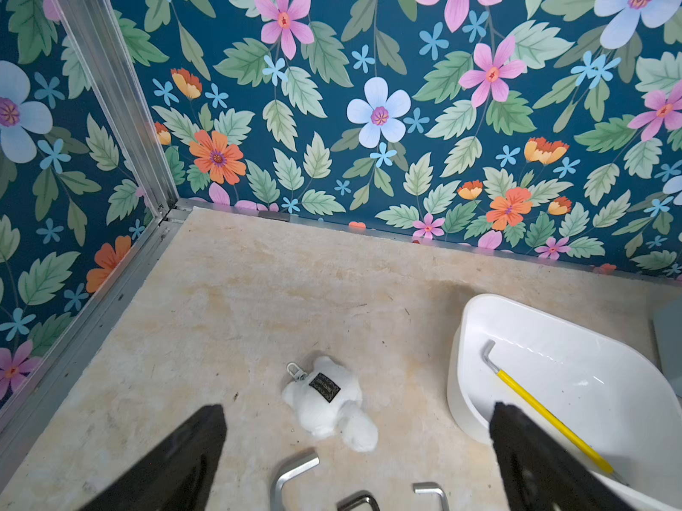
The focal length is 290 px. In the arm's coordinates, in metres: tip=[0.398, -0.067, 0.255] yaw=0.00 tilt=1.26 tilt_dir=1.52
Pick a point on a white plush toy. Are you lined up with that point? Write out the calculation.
White plush toy: at (330, 406)
Where the gripper would land if it went straight down: (322, 509)
Offset right in the picture: about -0.002 m
Offset up in the picture: about 0.069 m
Picture right, in the arm's axes = (cos(yaw), sin(yaw)) = (cos(0.00), sin(0.00)) = (1.000, 0.000)
Picture up, in the arm's axes = (-sin(yaw), cos(yaw)) = (0.000, 1.000)
Move = offset right * picture right + offset up * picture up = -0.002 * (1.000, 0.000) + 0.069 * (0.000, 1.000) = (-0.002, 0.069) m
Goal = tip + move = (0.398, -0.067) + (-0.002, 0.069) = (0.396, 0.002) m
Distance to move = sqrt((-0.002)^2 + 0.069^2) = 0.069 m
Lined up (within 0.02 m)? 0.069 >= 0.02, so no
